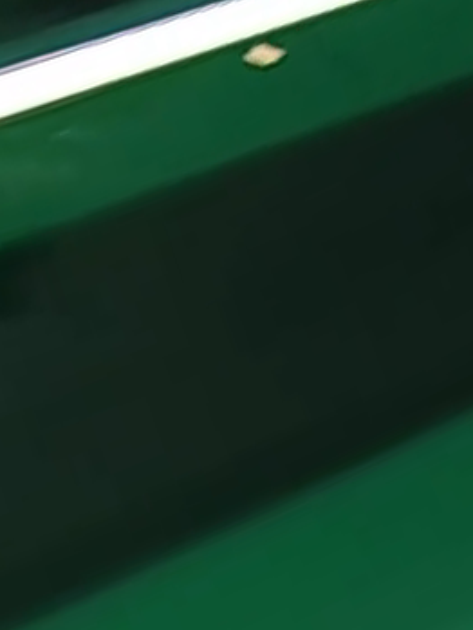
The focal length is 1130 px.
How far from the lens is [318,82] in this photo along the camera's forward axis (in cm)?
68.0

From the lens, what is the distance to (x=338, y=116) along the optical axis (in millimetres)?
690

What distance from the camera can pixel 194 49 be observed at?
671 millimetres

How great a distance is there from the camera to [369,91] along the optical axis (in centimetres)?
68.4

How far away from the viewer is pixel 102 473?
34.14 inches

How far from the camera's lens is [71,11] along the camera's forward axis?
2.608 feet
